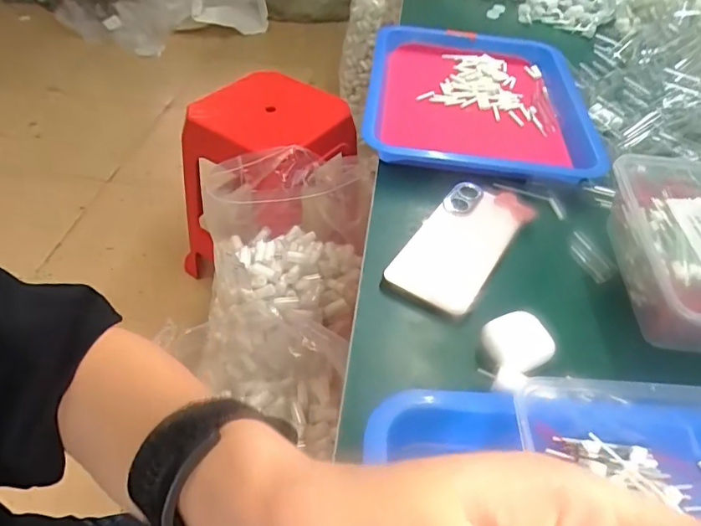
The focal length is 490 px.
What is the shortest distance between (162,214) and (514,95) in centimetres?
105.7

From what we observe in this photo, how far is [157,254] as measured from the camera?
4.632 ft

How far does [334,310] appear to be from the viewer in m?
0.882

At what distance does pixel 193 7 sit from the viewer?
2.006 m

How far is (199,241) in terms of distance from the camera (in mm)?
1297

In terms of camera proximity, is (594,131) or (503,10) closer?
(594,131)

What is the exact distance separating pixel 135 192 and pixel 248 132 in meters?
0.498

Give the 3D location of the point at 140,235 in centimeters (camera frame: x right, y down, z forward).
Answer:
(-61.5, -7.9, 141.9)

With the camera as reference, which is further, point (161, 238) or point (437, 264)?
point (161, 238)

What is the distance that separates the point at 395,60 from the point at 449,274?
0.365 metres

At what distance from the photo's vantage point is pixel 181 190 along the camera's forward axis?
134.0cm

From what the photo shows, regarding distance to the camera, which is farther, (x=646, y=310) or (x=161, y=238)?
(x=161, y=238)

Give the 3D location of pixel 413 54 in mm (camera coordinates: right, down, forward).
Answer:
(88, -292, 680)

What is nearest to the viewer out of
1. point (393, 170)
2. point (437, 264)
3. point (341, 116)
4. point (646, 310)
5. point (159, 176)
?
point (646, 310)

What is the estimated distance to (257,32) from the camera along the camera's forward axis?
7.566ft

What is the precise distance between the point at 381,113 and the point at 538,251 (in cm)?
27.2

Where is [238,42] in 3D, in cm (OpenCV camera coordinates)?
(-54.3, -107.2, 236.3)

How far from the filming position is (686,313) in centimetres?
32.3

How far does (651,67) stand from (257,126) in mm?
747

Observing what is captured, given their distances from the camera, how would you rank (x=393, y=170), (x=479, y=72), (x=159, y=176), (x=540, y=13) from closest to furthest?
(x=393, y=170)
(x=479, y=72)
(x=540, y=13)
(x=159, y=176)

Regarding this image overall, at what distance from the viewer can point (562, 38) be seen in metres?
0.825

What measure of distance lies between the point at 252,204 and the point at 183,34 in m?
1.705

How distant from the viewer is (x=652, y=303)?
14.38 inches
